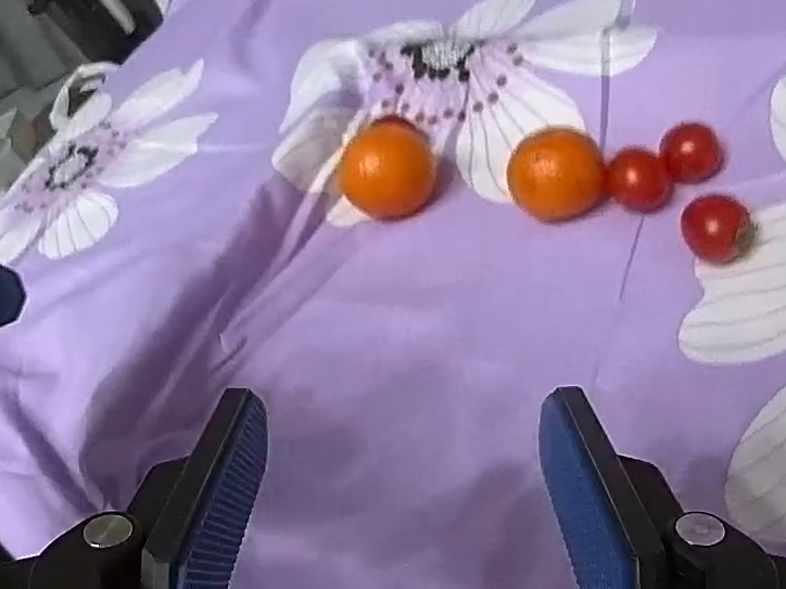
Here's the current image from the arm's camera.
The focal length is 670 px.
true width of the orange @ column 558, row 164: 0.04 m.
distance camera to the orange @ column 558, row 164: 0.27 m.
